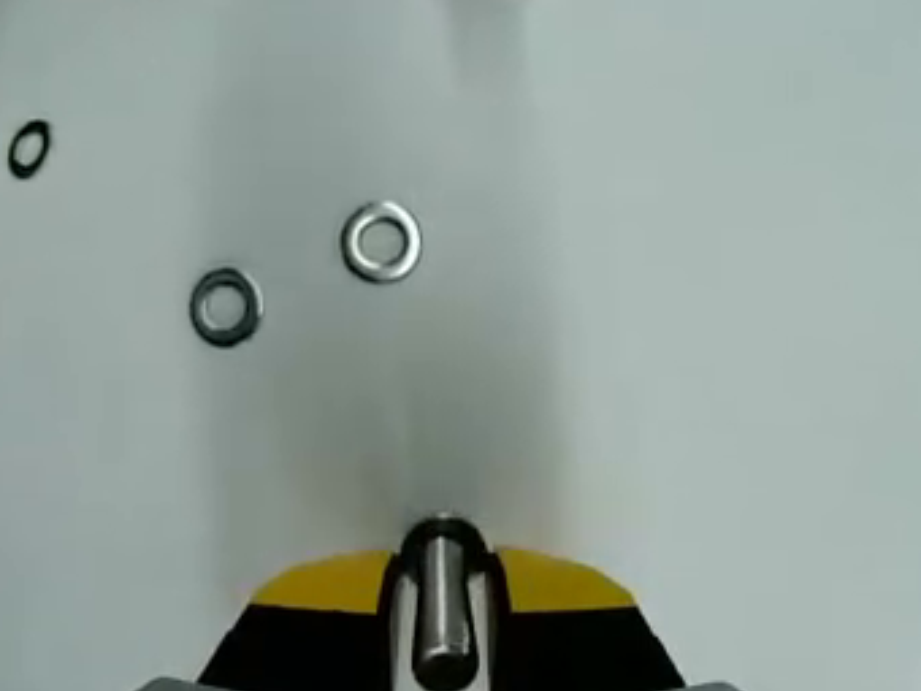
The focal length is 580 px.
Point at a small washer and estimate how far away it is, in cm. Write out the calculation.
Location: (377, 215)
Endpoints: (381, 201), (381, 283)
Size in pixels = 283 − 201 = 82 px
Actual size ≈ 2.0 cm
Depth = focal length × actual size / size in pixels = 580 × 2.0 / 82 = 14.1 cm
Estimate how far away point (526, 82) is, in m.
0.140
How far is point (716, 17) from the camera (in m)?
0.142
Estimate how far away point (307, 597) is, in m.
0.084
